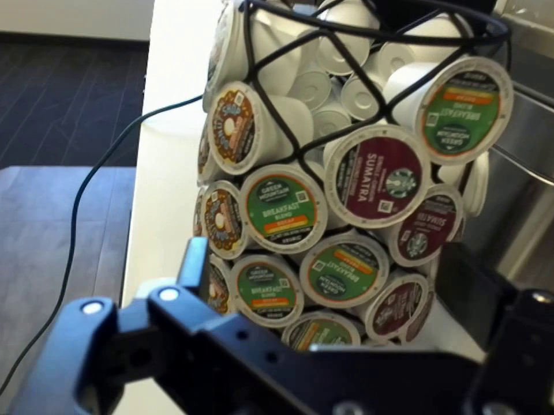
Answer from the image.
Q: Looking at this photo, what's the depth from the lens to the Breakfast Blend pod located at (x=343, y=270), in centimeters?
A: 23.4 cm
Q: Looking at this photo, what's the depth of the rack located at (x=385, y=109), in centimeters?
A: 20.2 cm
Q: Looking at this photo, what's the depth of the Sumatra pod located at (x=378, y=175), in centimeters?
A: 20.1 cm
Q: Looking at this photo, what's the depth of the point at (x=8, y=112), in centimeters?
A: 250.4 cm
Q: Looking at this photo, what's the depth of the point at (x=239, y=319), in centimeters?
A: 9.6 cm
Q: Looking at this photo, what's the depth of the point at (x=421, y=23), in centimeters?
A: 29.3 cm
